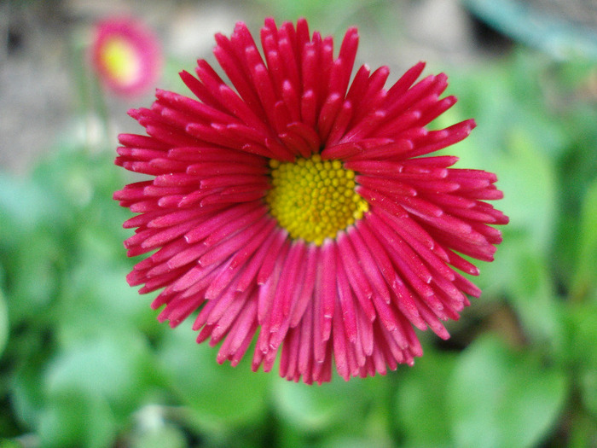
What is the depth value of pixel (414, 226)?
I'd estimate 6.1 cm.
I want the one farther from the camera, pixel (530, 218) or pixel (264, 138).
Pixel (530, 218), it's more distant.
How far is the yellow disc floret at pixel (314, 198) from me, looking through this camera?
7.0 cm.
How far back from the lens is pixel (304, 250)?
Its depth is about 7.4 cm.
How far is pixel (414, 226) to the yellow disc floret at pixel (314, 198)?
Estimated: 1.3 cm.
